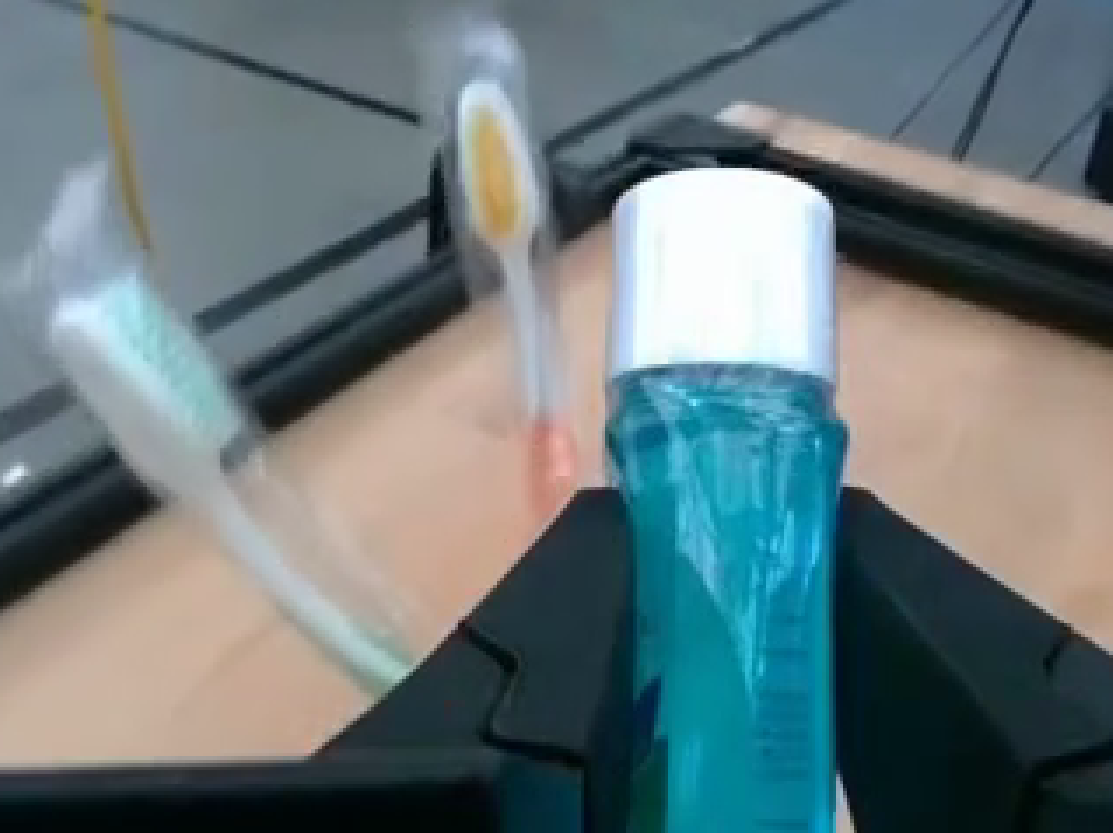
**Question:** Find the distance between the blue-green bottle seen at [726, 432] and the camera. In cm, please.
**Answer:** ~9.5 cm

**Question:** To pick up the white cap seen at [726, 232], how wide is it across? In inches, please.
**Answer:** ~0.8 in

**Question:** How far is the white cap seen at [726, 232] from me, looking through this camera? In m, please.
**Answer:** ~0.102 m

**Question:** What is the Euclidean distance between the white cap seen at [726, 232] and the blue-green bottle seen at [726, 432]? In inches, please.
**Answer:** ~0.7 in

